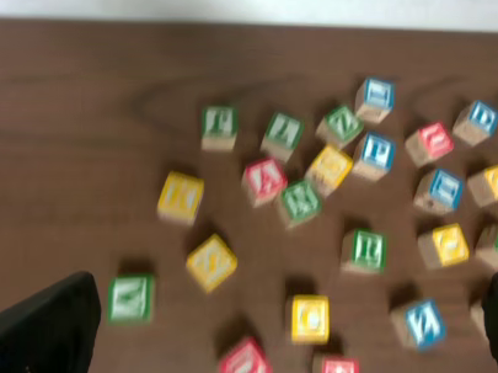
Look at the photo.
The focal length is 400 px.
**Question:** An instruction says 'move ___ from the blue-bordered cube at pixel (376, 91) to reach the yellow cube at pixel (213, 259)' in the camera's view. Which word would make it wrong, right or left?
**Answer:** Right.

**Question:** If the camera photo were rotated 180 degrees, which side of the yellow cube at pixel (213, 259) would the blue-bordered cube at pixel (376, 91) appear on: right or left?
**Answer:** Left.

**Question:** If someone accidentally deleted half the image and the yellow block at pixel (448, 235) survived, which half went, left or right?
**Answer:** Left.

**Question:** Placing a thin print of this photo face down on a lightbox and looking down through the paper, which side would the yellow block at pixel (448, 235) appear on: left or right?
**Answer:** Left.

